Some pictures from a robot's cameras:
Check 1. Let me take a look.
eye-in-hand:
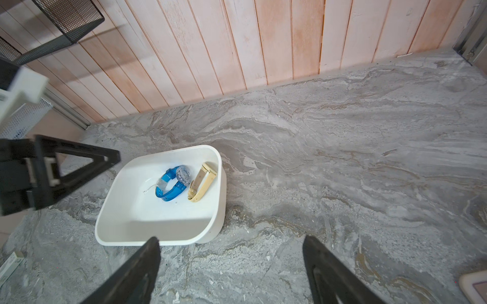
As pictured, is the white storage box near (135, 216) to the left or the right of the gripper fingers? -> left
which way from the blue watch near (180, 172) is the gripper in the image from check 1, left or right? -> right
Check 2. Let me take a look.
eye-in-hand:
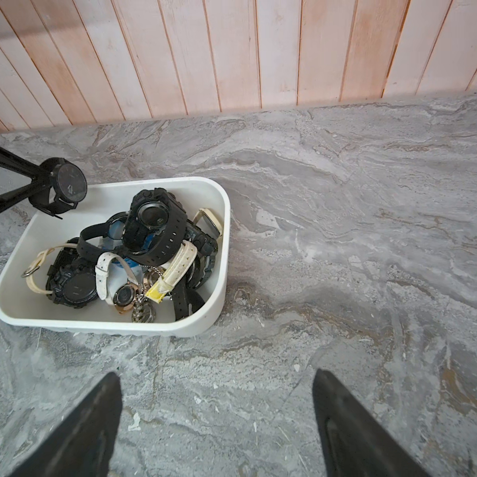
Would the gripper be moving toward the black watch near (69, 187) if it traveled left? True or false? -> true
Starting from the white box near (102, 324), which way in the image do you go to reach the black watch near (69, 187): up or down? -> up
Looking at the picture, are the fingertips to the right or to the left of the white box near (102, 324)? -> right
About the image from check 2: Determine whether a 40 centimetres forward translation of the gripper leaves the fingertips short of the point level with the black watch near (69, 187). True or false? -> false
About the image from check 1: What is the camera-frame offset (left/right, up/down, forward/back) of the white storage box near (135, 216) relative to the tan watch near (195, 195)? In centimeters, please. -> left by 13.6, then down by 5.3, then forward by 3.1
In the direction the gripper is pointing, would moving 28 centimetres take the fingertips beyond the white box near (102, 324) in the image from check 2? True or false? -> true
